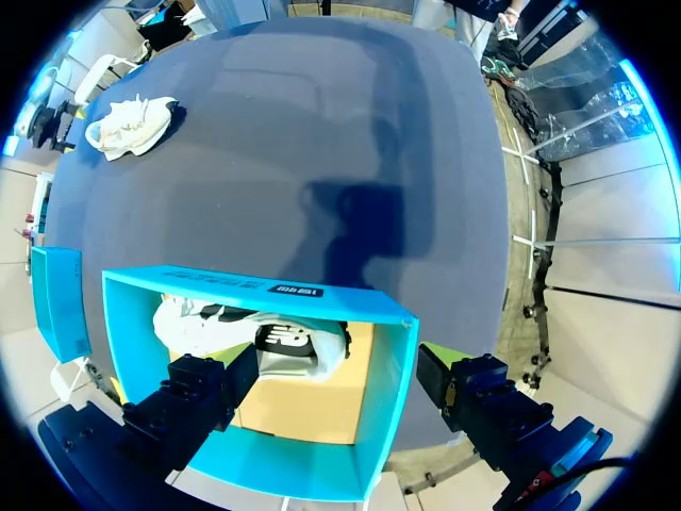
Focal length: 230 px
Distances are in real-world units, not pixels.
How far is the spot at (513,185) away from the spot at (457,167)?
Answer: Roughly 128.6 centimetres
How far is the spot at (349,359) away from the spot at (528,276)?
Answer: Roughly 149.9 centimetres
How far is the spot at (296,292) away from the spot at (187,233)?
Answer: Roughly 22.6 centimetres
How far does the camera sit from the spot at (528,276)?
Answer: Roughly 111.7 centimetres
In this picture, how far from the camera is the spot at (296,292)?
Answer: Roughly 23.5 centimetres
